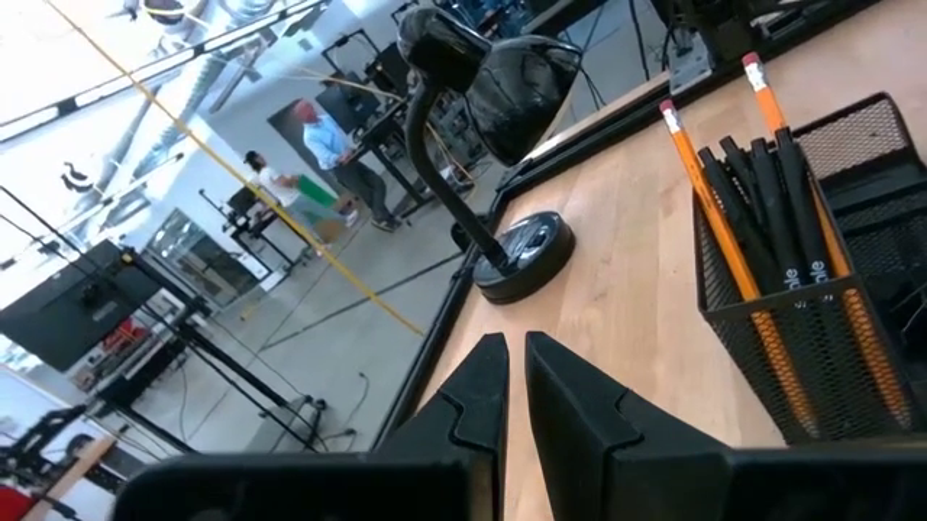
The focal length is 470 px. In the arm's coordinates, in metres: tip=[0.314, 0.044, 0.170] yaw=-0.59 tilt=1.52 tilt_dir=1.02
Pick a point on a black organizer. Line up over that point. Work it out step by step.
Black organizer: at (866, 167)
Where the gripper would land: below the image
Error right in the image ≈ 0.203 m
Error up in the image ≈ 0.219 m
Image right, in the arm's axes = (cos(yaw), sin(yaw)) = (cos(-0.59), sin(-0.59)) = (0.831, -0.556)
Image up, in the arm's axes = (-sin(yaw), cos(yaw)) = (0.556, 0.831)
Move = error right * image right + error up * image up = 0.203 * (0.831, -0.556) + 0.219 * (0.556, 0.831) = (0.290, 0.069) m
Goal = tip + move = (0.314, 0.044) + (0.290, 0.069) = (0.604, 0.113) m
Distance to move = sqrt(0.290^2 + 0.069^2) = 0.298 m
Already lined up (within 0.02 m)? 0.298 >= 0.02, so no
